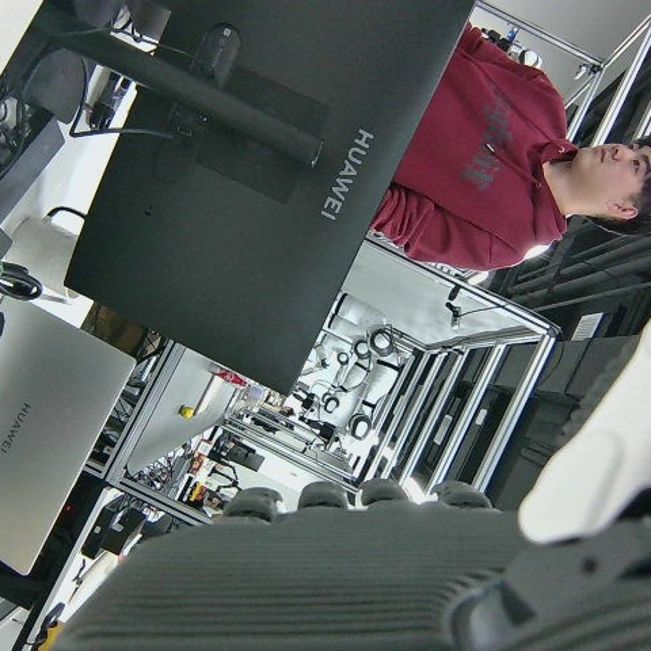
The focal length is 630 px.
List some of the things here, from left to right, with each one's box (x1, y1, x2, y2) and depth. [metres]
white cylindrical object: [5, 217, 77, 298]; 0.828 m
black monitor: [66, 0, 472, 393]; 0.743 m

